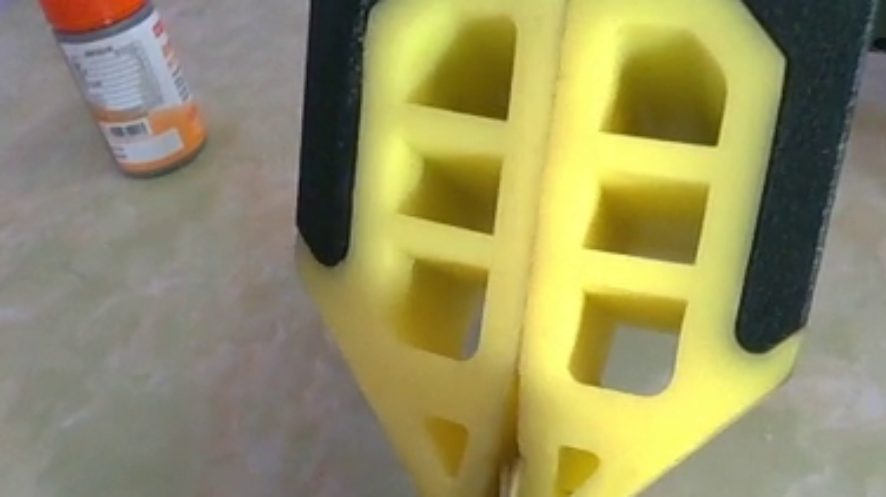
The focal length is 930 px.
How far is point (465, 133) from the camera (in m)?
0.089
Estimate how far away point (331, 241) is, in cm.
9.5
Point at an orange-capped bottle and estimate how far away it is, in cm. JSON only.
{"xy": [104, 22], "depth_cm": 45.8}
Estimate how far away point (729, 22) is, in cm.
8.0
